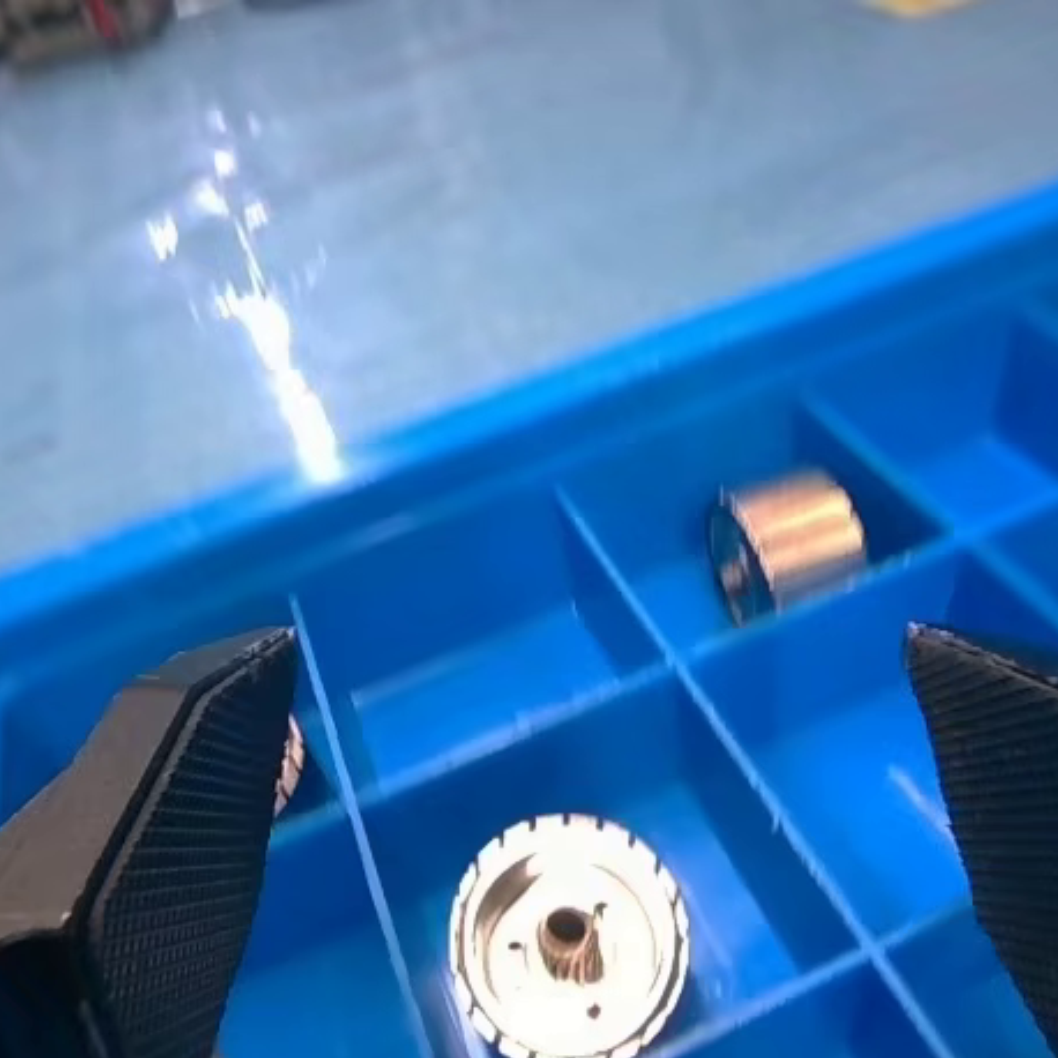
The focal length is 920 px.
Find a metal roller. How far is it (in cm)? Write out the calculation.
Position in the image: (784, 537)
Edge pixels: (714, 566), (850, 508)
Apparent size = sqrt((850 - 714)**2 + (566 - 508)**2) = 148 px
Real size ~ 2.9 cm
Distance from the camera = focal length * real size / apparent size = 920 * 2.9 / 148 = 18.0 cm
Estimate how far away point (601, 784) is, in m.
0.16
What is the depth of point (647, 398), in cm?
17.8
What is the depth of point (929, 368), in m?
0.20
